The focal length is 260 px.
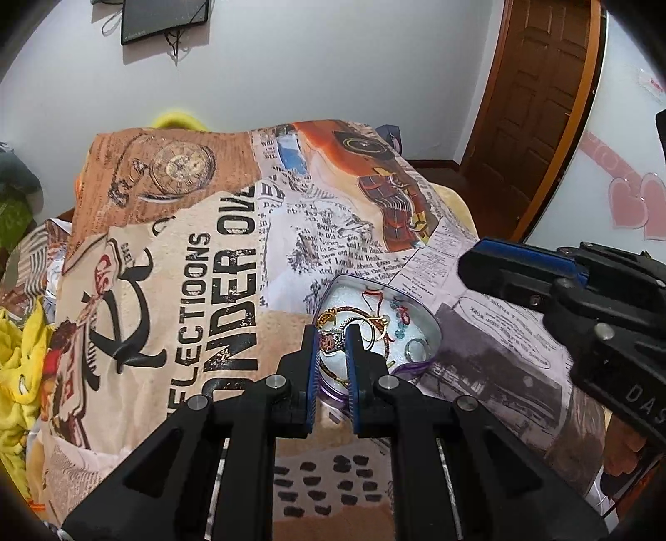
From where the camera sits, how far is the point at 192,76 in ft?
2.53

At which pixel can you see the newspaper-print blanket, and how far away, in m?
[208, 271], 0.217 m

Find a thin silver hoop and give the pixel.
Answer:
(369,331)

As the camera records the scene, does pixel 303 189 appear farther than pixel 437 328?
Yes

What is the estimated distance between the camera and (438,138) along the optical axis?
5.501 feet

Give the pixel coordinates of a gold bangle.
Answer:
(333, 312)

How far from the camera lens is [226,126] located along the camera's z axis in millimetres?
1042

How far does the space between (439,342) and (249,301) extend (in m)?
0.15

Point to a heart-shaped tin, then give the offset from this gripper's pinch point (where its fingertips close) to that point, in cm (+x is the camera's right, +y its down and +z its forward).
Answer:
(433, 329), offset (7.7, 1.2, 5.1)

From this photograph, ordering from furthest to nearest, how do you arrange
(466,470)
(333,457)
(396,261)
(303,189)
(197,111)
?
(197,111), (303,189), (396,261), (333,457), (466,470)

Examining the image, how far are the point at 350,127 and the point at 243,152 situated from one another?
0.962 ft

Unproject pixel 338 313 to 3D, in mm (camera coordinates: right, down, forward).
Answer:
(4, 34, 194)

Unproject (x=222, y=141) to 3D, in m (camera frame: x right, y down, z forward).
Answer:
(-0.279, -0.321, 0.545)

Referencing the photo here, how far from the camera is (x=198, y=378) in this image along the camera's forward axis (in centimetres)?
15.0

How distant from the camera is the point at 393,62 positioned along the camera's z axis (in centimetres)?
108.9

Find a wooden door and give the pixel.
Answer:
(541, 104)

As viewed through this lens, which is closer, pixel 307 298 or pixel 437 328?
pixel 437 328

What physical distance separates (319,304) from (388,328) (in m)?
0.06

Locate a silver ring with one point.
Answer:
(418,350)

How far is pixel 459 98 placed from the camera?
1.43 meters

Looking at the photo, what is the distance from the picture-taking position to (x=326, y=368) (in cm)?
16.5

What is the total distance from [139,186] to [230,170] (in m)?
0.17

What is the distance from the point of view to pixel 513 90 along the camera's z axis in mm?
1123
